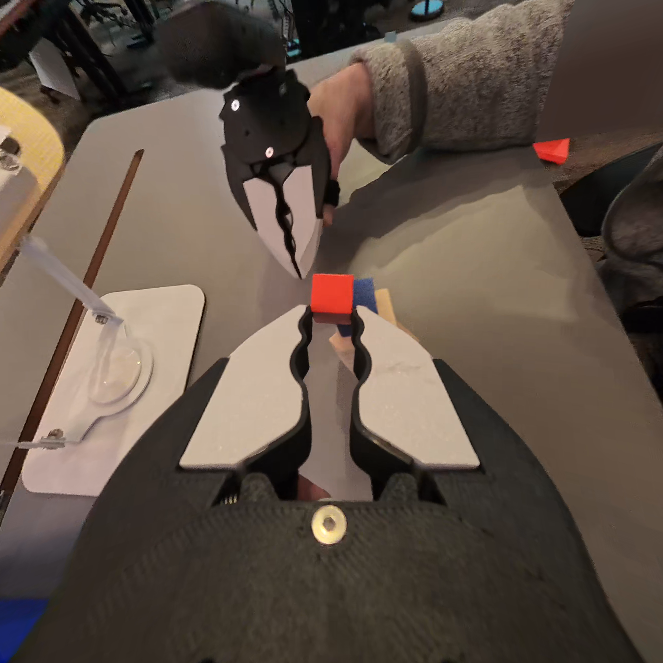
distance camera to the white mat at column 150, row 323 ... 33.1 centimeters
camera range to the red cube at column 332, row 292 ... 13.4 centimeters
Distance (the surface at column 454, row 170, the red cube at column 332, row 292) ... 30.8 centimeters
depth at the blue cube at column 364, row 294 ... 16.2 centimeters
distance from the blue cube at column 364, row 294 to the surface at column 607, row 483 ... 21.8 centimeters
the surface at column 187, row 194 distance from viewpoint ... 42.3 centimeters
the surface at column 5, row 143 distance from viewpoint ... 19.6 centimeters
